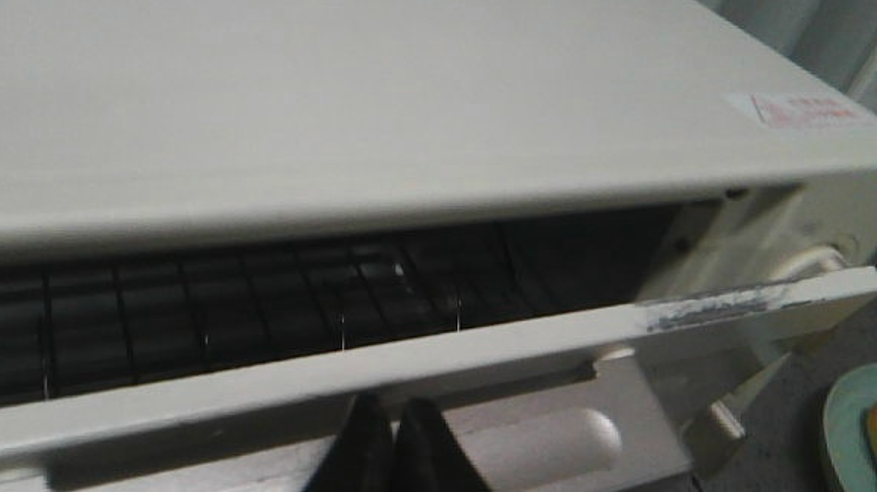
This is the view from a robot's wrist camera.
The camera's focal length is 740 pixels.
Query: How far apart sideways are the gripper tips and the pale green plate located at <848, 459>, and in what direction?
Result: 233 mm right
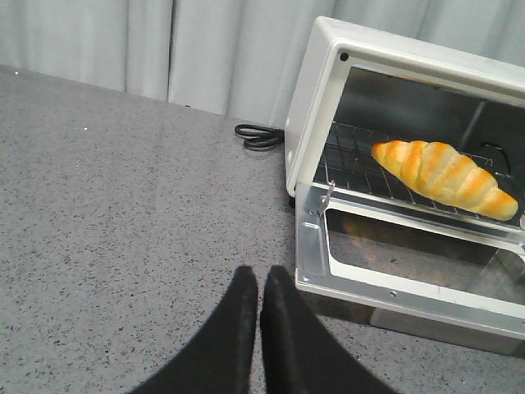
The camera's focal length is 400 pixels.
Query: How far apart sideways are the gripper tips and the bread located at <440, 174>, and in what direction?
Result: 183 mm right
